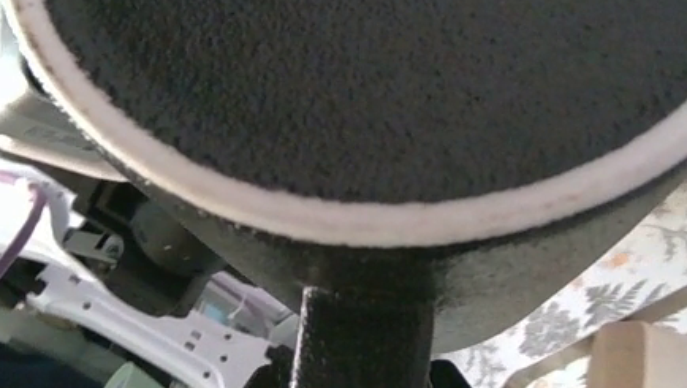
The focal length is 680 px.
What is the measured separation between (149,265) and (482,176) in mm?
284

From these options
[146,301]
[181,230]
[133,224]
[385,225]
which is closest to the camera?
[385,225]

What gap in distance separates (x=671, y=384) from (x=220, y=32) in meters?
0.307

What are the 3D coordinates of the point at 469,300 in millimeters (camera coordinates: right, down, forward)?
(13, 11, 71)

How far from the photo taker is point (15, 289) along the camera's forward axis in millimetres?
510

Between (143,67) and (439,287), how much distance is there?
33 mm

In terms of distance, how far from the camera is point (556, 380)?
53.6 centimetres

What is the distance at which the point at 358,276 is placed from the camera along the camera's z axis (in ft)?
0.202

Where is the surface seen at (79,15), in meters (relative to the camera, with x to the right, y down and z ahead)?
(-0.023, -0.016, 0.060)

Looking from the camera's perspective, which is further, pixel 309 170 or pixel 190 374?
pixel 190 374

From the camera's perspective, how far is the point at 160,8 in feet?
0.199

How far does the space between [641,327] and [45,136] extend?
0.939 feet

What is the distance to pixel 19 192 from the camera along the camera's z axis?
1.324 feet

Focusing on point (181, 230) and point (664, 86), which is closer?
point (664, 86)

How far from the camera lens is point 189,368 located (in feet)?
1.862

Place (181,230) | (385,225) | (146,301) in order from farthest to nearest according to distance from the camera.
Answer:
(146,301) → (181,230) → (385,225)

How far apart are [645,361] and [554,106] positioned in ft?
0.971

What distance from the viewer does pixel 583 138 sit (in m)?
0.054

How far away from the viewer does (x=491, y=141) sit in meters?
0.055

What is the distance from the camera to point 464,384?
83 mm

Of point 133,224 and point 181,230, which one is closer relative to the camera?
point 181,230

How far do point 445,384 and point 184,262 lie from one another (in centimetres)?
23.3

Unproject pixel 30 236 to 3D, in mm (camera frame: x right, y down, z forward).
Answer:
(-180, 24, 391)
